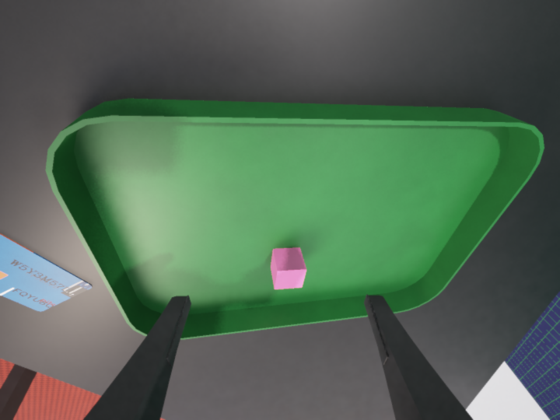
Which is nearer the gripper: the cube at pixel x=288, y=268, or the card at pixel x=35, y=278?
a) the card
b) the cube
b
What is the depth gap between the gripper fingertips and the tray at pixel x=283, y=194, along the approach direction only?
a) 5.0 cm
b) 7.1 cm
b
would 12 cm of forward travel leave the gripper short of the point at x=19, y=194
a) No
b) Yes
a
